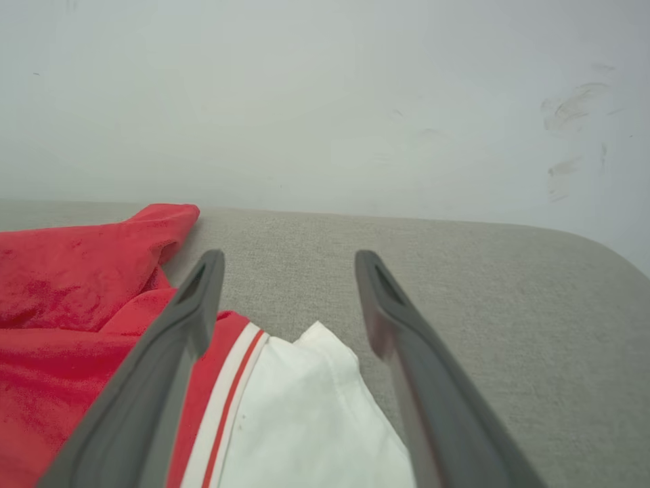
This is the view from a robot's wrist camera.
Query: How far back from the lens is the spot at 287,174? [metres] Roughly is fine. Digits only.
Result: 0.57
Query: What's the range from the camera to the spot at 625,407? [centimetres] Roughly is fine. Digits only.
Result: 22
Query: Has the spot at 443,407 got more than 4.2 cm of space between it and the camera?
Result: yes
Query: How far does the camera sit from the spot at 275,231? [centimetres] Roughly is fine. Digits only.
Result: 38
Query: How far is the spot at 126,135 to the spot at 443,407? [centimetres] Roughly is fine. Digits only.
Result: 65
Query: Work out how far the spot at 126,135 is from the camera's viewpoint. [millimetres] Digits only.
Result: 545
